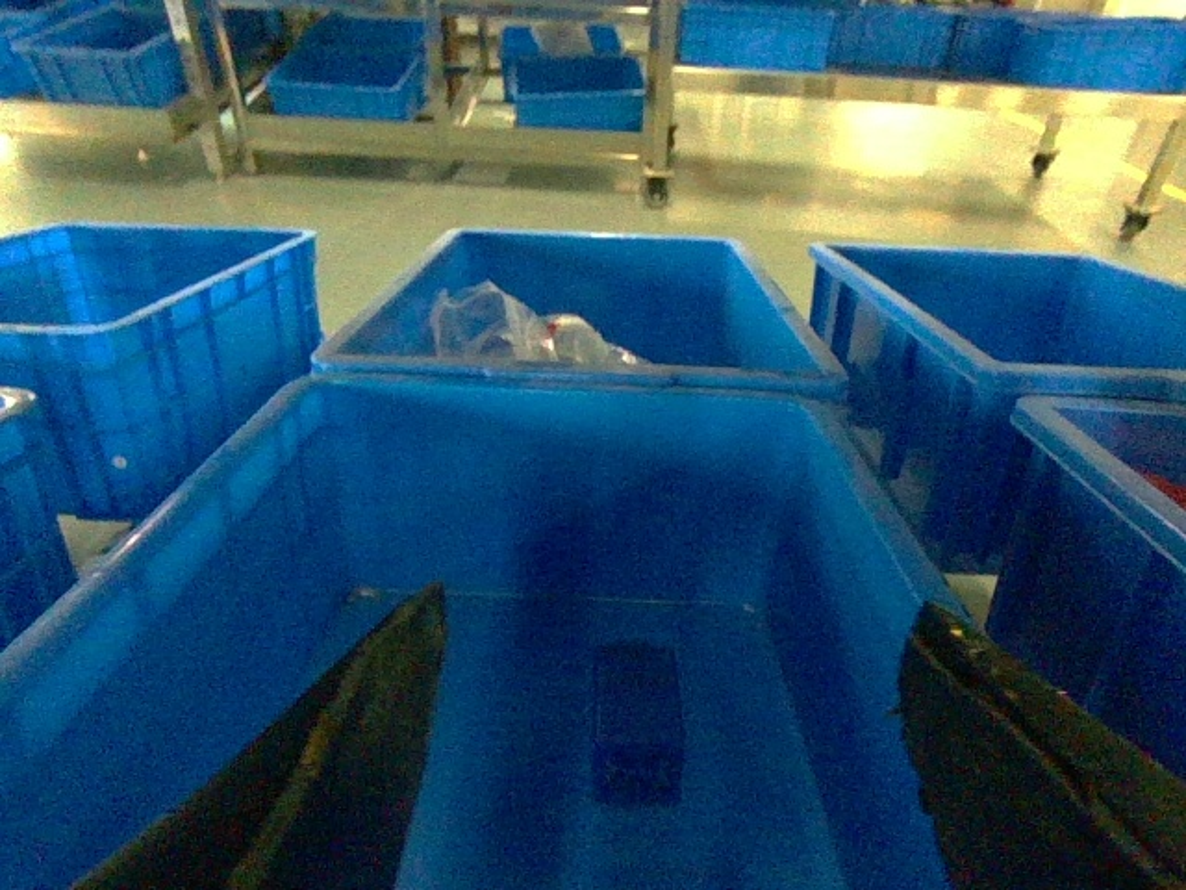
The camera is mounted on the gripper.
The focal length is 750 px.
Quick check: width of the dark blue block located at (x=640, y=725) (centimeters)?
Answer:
4.2 cm
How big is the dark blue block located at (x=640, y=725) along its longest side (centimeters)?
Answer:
8.2 cm
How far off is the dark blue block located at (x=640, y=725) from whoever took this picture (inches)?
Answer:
14.5 in
